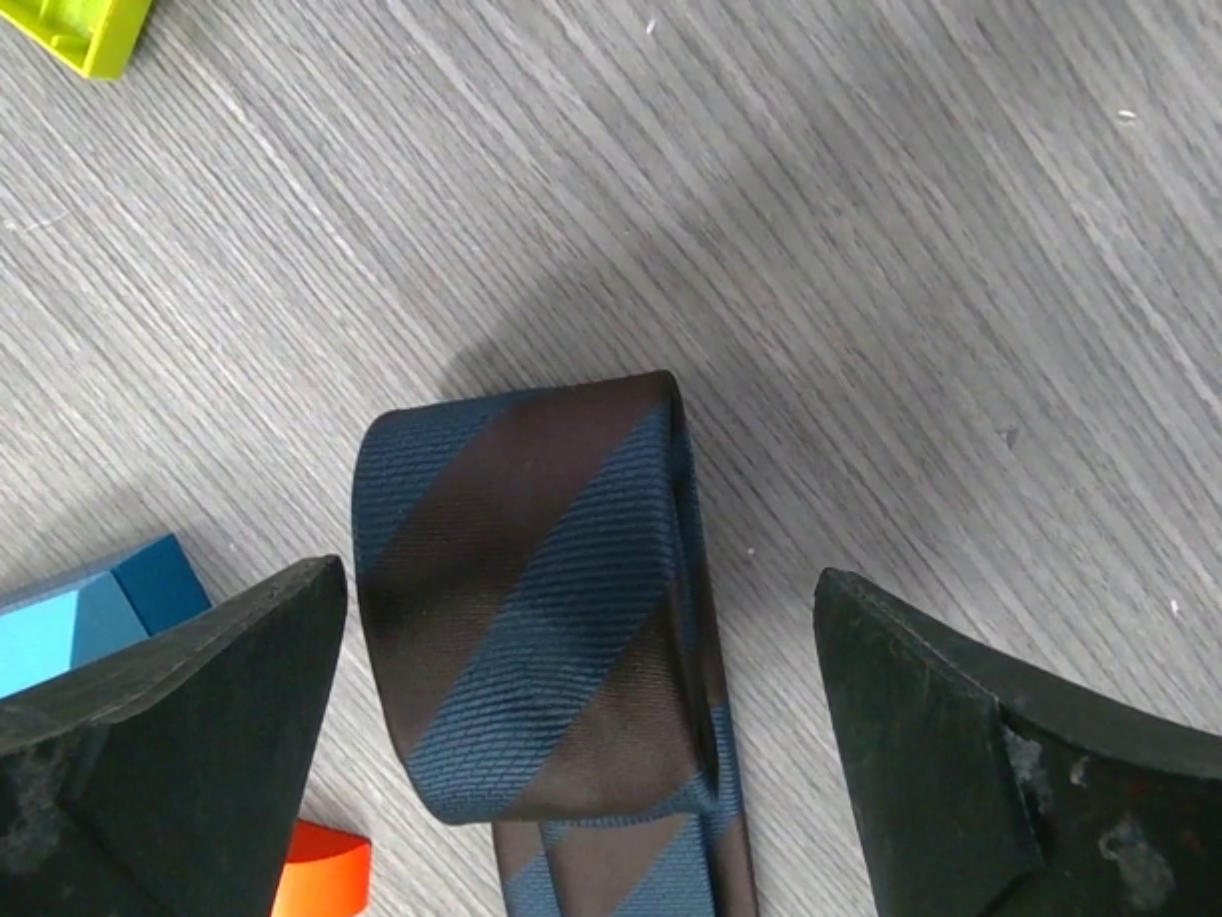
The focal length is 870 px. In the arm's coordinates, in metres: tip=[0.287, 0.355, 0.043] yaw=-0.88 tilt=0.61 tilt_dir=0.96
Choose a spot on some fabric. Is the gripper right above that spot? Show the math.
Fabric: at (540, 630)
Spot straight below the gripper: (572, 579)
Error right in the image ≈ 0.000 m
Error up in the image ≈ 0.001 m
Image right, in the arm's axes = (cos(yaw), sin(yaw)) = (cos(-0.88), sin(-0.88)) = (0.637, -0.771)
Image up, in the arm's axes = (-sin(yaw), cos(yaw)) = (0.771, 0.637)
Move = error right × image right + error up × image up = 0.000 × (0.637, -0.771) + 0.001 × (0.771, 0.637) = (0.001, 0.001) m
Goal = tip + move = (0.287, 0.355) + (0.001, 0.001) = (0.288, 0.356) m
Distance to move = √(0.001² + 0.001²) = 0.001 m
Lined up (within 0.02 m)? 0.001 < 0.02, so yes
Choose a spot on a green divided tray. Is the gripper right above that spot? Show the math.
Green divided tray: at (88, 38)
Spot straight below the gripper: (572, 579)
Error right in the image ≈ -0.093 m
Error up in the image ≈ 0.091 m
Image right, in the arm's axes = (cos(yaw), sin(yaw)) = (cos(-0.88), sin(-0.88)) = (0.637, -0.771)
Image up, in the arm's axes = (-sin(yaw), cos(yaw)) = (0.771, 0.637)
Move = error right × image right + error up × image up = -0.093 × (0.637, -0.771) + 0.091 × (0.771, 0.637) = (0.011, 0.130) m
Goal = tip + move = (0.287, 0.355) + (0.011, 0.130) = (0.298, 0.485) m
Distance to move = √(0.011² + 0.130²) = 0.130 m
Lined up (within 0.02 m)? 0.130 ≥ 0.02, so no
